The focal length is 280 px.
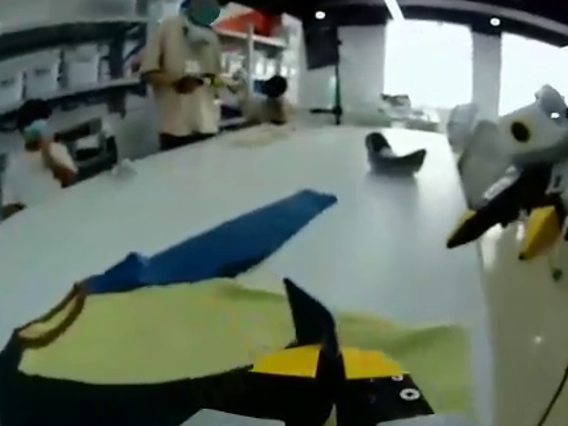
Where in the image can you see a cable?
(567, 369)

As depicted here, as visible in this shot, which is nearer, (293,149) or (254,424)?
(254,424)

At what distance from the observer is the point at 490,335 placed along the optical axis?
19.3 cm

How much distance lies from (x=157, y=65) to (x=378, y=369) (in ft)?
5.068

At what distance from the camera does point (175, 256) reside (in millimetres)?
361

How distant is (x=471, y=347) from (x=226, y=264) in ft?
0.908

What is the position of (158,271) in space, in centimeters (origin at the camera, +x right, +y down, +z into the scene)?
(-16.0, 7.1, 32.7)

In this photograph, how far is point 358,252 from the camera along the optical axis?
13.79 inches

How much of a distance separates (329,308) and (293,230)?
0.174 m

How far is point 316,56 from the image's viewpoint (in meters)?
1.875

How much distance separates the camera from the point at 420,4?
11.139ft

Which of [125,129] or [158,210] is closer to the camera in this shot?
[158,210]

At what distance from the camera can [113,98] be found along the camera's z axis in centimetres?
235.1

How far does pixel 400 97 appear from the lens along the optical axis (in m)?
3.470

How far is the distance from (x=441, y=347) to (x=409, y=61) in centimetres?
517.7

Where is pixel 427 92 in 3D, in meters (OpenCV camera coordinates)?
(2.394, -2.120, 4.088)

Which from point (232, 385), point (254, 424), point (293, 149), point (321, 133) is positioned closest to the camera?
point (254, 424)

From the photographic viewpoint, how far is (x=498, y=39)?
3.100 metres
